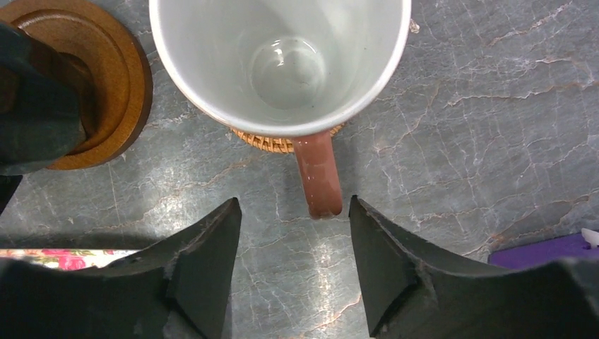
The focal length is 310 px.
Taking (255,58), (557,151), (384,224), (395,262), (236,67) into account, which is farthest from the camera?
(557,151)

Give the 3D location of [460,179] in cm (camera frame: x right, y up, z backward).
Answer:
(11.2, -0.6, -21.0)

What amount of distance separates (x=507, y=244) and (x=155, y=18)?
0.246m

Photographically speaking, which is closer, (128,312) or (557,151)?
(128,312)

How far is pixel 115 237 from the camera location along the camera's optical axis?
0.683ft

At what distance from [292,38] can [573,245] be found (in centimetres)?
22.7

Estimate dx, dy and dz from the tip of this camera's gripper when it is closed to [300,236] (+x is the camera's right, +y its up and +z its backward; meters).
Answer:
(0.003, -0.028, -0.061)

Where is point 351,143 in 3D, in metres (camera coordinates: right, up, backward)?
(0.036, 0.018, -0.207)

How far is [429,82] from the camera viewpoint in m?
0.206

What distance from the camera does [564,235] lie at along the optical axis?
0.699 ft

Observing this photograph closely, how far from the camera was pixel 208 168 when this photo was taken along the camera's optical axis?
20.7 centimetres

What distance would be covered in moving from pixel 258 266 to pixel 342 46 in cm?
15.0

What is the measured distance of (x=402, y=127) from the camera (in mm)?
207

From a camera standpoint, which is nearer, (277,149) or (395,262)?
(395,262)

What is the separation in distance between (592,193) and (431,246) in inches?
8.21

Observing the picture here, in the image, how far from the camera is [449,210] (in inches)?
8.29

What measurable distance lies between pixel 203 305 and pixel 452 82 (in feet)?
0.665

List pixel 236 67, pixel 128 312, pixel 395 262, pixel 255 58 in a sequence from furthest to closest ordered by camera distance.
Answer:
pixel 255 58, pixel 236 67, pixel 395 262, pixel 128 312

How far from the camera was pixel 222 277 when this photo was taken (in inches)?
4.41

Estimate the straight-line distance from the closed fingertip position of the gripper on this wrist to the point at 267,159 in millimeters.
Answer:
65

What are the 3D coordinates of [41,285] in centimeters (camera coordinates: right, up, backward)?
(-3.2, -1.4, -3.7)

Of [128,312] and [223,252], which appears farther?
[223,252]

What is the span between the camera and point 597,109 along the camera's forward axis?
208 mm

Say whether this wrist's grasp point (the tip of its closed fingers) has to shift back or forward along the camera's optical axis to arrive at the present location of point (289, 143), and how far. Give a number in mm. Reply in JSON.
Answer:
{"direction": "forward", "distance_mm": 52}

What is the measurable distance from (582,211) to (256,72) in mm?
244

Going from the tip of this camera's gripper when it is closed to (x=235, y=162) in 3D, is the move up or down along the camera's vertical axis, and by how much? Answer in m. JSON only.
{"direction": "up", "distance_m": 0.022}

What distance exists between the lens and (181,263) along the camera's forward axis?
7.4 cm
